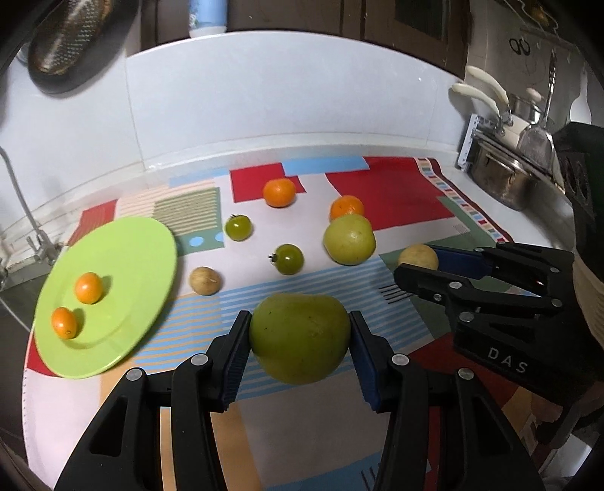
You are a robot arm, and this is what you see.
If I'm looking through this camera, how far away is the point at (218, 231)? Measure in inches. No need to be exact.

Around 10 in

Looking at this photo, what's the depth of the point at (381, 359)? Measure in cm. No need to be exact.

Around 8 cm

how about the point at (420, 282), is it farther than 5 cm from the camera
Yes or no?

Yes

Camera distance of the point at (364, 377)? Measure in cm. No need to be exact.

Around 8 cm

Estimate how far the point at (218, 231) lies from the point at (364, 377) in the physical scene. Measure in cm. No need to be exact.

Around 23 cm

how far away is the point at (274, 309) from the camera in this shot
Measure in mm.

Around 98 mm

